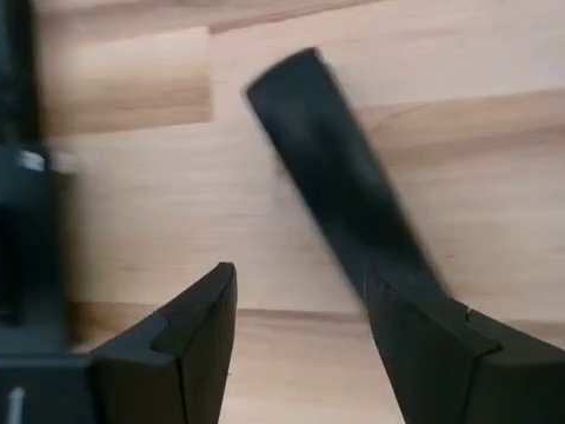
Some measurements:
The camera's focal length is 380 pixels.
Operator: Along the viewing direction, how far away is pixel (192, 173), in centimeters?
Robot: Around 18.0 cm
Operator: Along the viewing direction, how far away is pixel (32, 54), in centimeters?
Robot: Around 18.8 cm
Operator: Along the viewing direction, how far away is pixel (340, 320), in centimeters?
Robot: Around 17.0 cm
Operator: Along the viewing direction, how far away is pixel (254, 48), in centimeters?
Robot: Around 16.6 cm
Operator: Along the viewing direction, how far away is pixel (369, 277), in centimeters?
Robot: Around 10.6 cm
